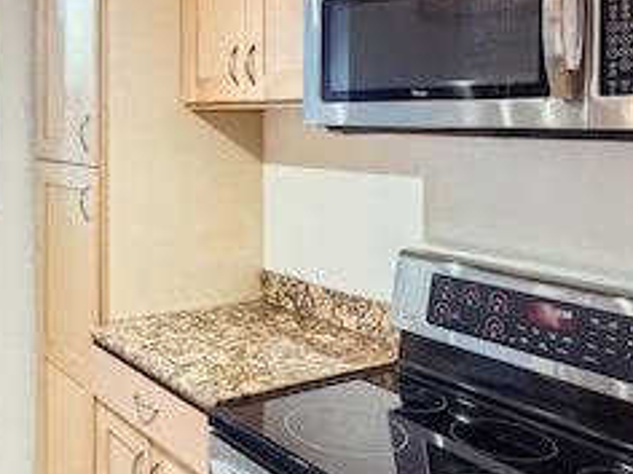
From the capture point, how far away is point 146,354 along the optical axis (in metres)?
1.96

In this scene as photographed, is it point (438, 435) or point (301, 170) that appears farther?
point (301, 170)

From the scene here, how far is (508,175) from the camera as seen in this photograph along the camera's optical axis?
189cm

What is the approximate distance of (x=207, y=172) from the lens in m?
2.34

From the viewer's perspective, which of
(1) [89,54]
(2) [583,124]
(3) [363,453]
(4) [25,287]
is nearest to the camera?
(2) [583,124]

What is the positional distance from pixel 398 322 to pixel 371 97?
0.60 metres

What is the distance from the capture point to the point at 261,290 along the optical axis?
99.3 inches

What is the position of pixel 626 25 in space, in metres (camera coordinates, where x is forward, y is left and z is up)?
(1.24, -0.43, 0.32)

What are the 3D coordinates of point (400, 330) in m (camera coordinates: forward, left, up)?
(1.99, -0.17, -0.21)

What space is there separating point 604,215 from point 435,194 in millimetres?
399

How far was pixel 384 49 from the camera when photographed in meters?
1.58

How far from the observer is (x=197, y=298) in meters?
2.37

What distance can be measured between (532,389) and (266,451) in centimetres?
56

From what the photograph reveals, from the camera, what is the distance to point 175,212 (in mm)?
2284

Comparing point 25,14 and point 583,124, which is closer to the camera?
point 583,124

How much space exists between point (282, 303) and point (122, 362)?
60 centimetres

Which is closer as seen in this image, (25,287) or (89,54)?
(89,54)

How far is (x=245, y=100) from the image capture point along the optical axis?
2.03 metres

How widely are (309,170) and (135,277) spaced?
0.60m

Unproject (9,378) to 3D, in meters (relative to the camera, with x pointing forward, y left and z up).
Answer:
(2.49, 1.01, -0.48)

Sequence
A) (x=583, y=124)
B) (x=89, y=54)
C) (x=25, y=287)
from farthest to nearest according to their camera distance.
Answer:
(x=25, y=287), (x=89, y=54), (x=583, y=124)

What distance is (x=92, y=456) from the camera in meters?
2.23

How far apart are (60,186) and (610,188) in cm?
145
